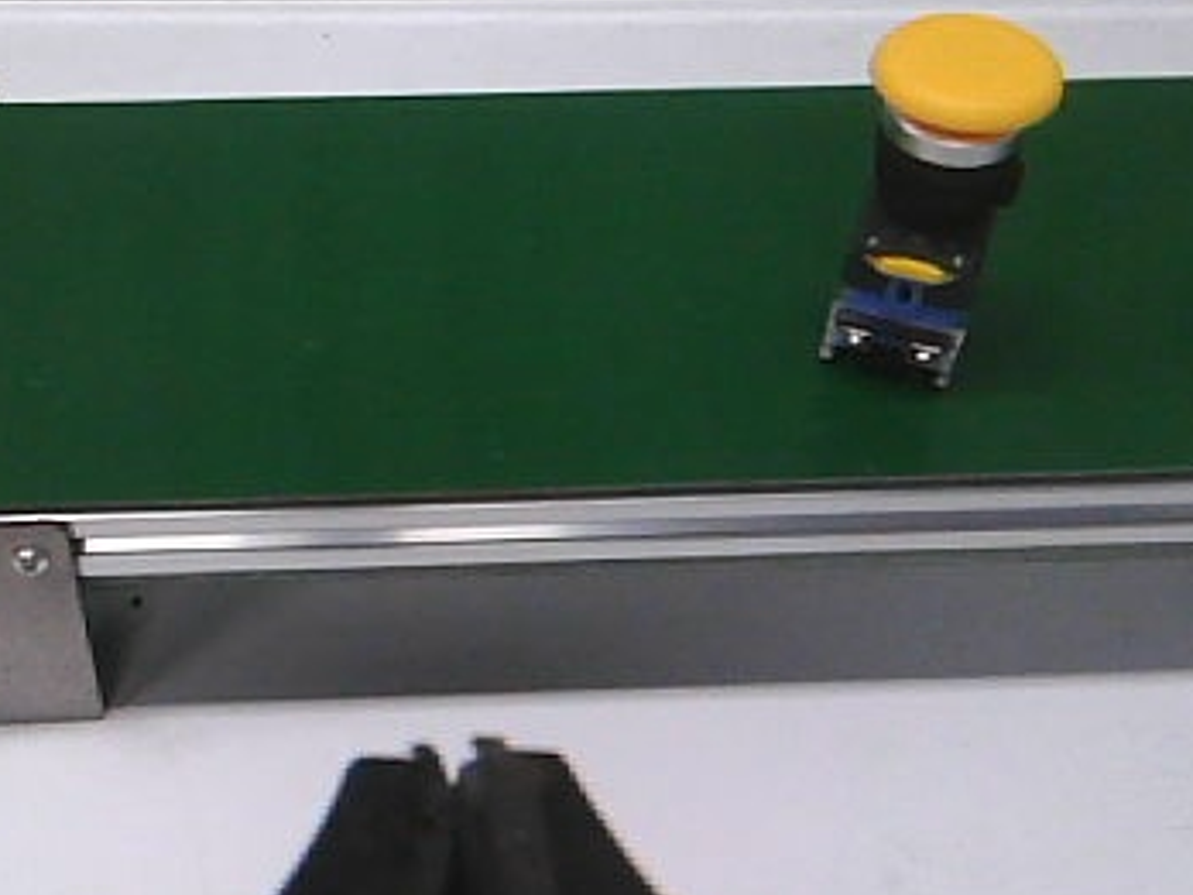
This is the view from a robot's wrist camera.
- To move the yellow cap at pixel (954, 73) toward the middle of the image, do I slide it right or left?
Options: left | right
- left
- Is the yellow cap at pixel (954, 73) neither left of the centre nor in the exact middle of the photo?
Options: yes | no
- yes
